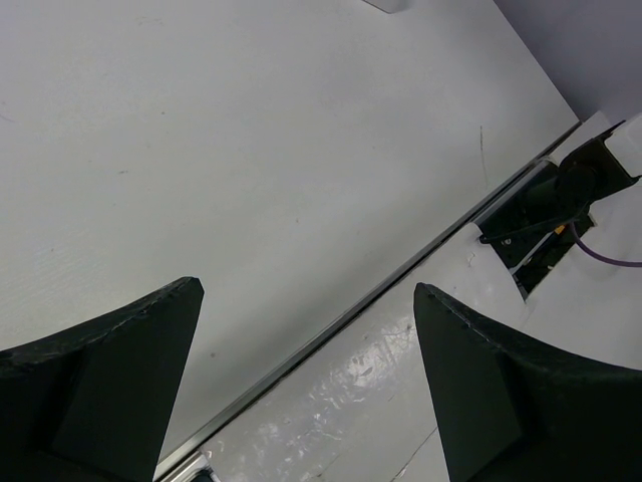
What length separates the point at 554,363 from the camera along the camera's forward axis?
0.071m

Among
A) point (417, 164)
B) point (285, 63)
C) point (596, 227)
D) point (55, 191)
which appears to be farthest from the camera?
point (596, 227)

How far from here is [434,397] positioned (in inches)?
4.77

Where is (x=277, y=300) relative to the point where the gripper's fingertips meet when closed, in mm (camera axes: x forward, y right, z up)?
(247, -38, -40)

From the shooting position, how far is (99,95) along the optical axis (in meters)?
0.387

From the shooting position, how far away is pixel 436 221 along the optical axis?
0.497m

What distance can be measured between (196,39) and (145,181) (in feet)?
0.602

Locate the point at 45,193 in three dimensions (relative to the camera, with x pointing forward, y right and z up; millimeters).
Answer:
(347, -245, 46)

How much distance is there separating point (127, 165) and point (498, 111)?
1.704 feet

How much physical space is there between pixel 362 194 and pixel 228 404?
0.878 feet

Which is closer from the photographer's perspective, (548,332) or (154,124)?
(154,124)

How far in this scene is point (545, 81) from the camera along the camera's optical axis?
658 mm

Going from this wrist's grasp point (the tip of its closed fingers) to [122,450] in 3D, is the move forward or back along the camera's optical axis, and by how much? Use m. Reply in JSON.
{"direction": "back", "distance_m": 0.055}

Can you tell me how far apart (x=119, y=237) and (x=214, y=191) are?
99 mm

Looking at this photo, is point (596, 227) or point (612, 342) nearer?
point (612, 342)

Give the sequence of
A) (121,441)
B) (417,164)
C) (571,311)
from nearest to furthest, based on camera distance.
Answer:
(121,441) < (417,164) < (571,311)

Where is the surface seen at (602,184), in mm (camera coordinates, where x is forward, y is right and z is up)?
(431, 311, 67)

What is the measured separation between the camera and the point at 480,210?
20.72 inches

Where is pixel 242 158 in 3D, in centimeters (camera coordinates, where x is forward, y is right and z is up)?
(42.4, -8.5, 9.3)

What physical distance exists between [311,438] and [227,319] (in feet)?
0.449

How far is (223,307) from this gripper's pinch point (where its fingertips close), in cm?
24.7

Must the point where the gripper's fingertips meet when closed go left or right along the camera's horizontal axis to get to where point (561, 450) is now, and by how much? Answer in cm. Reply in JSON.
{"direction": "right", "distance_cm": 4.4}

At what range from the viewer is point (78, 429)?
3.04 inches

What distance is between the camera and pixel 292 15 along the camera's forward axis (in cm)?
50.2

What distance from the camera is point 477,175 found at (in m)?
0.544

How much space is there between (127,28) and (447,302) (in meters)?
0.460
